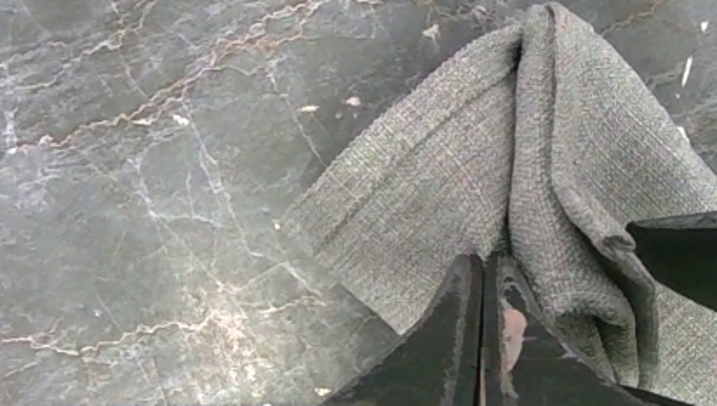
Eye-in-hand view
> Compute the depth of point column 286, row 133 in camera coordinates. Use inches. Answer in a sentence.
The distance between the lens and point column 286, row 133 is 7.4 inches.
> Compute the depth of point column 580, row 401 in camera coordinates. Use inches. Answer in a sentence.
The distance between the lens and point column 580, row 401 is 3.0 inches.
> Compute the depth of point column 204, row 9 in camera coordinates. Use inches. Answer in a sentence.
The distance between the lens and point column 204, row 9 is 7.4 inches.
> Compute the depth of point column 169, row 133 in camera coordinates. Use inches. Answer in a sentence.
The distance between the lens and point column 169, row 133 is 7.4 inches.
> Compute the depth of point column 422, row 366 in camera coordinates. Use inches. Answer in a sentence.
The distance between the lens and point column 422, row 366 is 3.6 inches.
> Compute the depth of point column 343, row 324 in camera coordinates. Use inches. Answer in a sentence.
The distance between the lens and point column 343, row 324 is 7.4 inches.
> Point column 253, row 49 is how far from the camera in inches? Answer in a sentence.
Seen from the camera, point column 253, row 49 lies at a depth of 7.4 inches.
